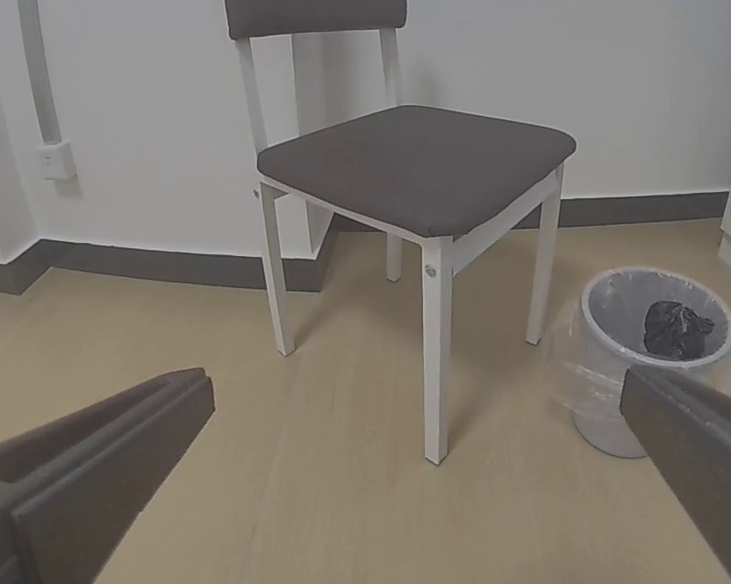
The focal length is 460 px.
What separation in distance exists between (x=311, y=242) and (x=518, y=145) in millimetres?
551

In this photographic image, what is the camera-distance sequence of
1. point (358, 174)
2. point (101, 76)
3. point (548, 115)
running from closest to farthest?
point (358, 174) < point (101, 76) < point (548, 115)

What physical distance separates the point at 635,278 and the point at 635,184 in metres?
0.654

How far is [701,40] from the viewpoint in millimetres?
874

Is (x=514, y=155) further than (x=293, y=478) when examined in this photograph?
No

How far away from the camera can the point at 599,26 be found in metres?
0.897

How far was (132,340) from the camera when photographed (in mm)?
981

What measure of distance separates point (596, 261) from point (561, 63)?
0.528 metres

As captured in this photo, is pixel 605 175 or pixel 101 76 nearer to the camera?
pixel 101 76

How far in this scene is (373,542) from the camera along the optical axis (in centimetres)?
63.2

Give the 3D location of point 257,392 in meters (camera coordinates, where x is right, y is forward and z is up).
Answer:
(-0.199, 0.867, -0.191)

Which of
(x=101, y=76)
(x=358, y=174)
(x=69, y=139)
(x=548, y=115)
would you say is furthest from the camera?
(x=548, y=115)

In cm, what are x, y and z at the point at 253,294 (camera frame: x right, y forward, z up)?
(-26.9, 110.7, -1.1)

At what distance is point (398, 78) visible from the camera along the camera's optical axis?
2.735 feet

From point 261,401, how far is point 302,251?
35.3 centimetres

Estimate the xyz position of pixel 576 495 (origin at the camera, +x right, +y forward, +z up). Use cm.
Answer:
(30.2, 64.4, -32.3)

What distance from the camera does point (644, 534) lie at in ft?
1.873

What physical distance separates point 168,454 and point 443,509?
65.8 cm

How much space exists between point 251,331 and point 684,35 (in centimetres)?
130.4

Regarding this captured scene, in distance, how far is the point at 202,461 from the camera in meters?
0.748

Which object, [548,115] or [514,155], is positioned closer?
[514,155]

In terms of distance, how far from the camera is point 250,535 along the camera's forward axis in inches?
25.49

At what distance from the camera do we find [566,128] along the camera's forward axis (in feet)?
3.520
